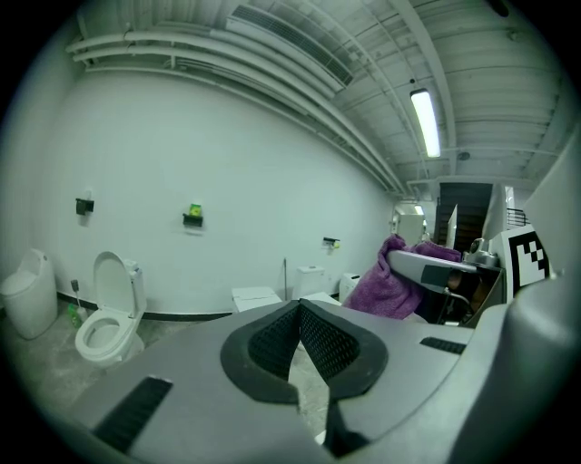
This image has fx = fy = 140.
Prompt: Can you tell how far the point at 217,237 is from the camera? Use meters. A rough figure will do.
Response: 1.26

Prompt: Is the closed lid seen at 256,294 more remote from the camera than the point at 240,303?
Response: Yes

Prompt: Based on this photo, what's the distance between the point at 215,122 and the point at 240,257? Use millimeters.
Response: 1451

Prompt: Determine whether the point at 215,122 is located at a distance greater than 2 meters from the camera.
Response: No

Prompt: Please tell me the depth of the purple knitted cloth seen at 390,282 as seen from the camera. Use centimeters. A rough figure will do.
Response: 13

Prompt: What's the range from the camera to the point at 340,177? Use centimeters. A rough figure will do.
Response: 216

